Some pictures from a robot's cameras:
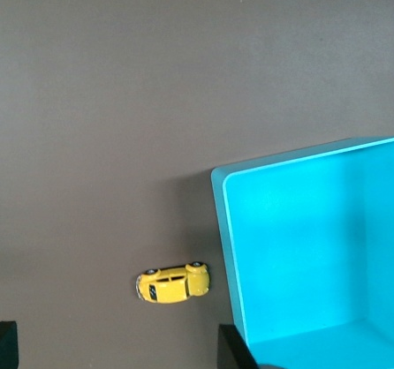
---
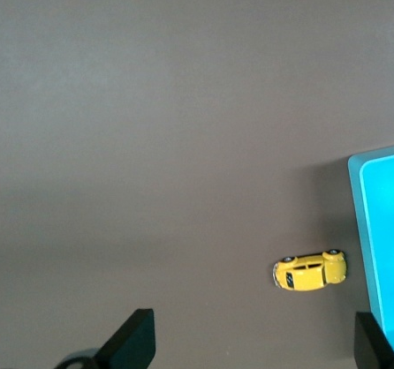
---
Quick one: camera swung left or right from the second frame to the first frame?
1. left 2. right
2. right
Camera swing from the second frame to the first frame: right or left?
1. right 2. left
1. right
